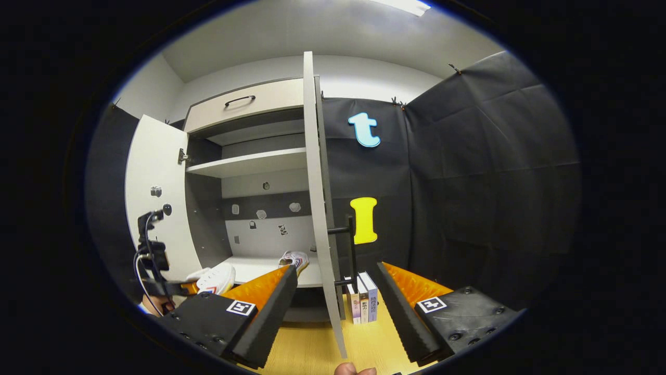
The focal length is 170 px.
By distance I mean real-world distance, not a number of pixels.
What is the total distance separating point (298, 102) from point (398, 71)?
162.8 cm

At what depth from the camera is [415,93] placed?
1205 millimetres

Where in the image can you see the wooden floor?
(312, 349)

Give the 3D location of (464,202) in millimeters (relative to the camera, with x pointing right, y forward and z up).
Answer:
(665, 658, -65)

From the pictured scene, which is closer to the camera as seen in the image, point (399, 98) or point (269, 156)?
point (269, 156)

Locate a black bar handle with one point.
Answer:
[351,250]

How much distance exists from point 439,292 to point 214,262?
0.76 metres

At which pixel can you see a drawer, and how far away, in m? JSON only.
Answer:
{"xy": [244, 104], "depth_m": 0.427}

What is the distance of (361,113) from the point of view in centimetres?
104.3

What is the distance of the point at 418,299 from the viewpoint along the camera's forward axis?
72 mm

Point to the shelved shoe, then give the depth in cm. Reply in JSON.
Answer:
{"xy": [294, 258], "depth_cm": 53.0}

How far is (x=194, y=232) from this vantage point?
435mm

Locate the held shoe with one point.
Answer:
(216, 278)

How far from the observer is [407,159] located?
1.07m

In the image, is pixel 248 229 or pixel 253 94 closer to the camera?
pixel 253 94

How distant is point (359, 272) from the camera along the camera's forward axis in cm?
97.2

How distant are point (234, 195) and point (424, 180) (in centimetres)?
108.8

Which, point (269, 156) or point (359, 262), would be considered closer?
point (269, 156)

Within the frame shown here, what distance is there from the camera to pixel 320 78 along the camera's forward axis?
108.9 cm

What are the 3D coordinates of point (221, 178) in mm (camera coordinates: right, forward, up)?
(-557, 688, 74)

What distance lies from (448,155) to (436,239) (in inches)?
22.06

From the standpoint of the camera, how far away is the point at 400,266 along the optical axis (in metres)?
1.02
